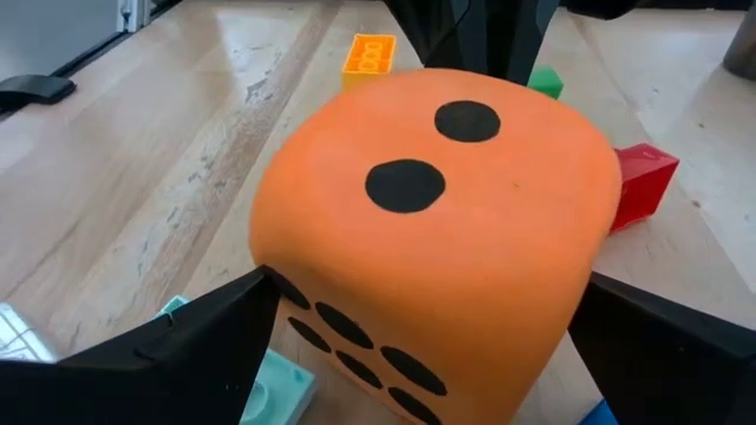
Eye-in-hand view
Is the blue block near [285, 383] leftwards compared to the claw?
Answer:
Yes.
How far does the orange dotted die near [434, 208] sit from the gripper fingertips?
Answer:
~4.2 cm.
